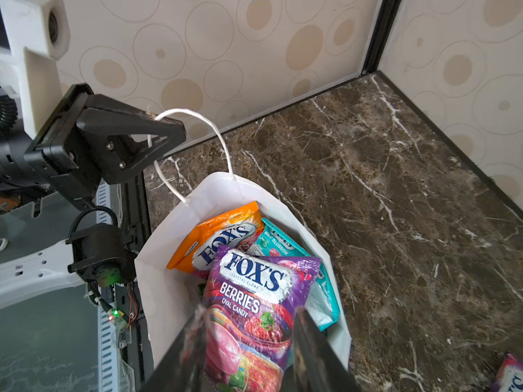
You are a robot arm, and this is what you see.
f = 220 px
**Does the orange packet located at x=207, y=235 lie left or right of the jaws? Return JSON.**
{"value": "left"}

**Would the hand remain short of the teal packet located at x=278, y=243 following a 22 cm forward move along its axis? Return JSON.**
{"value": false}

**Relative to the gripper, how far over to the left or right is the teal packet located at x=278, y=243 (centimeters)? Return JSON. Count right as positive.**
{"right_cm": 3.7}

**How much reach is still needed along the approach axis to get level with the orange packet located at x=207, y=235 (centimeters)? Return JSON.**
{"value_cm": 16.9}

